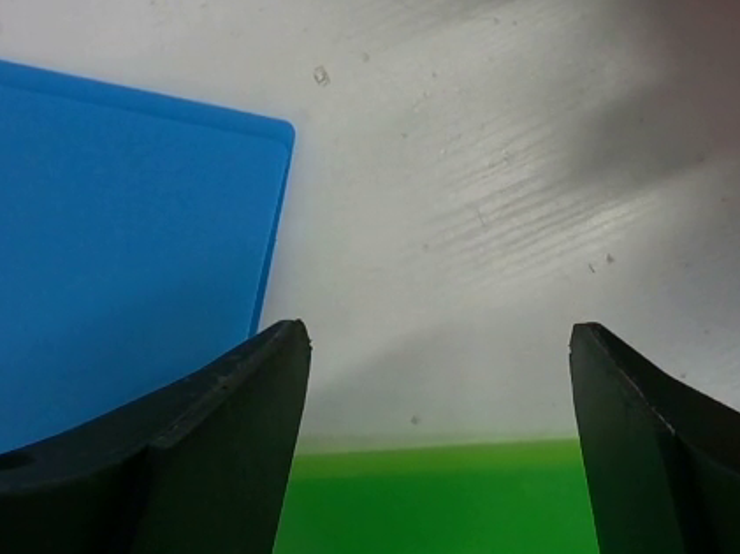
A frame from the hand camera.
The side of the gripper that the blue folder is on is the left.
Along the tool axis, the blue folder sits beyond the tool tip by 3.1 inches.
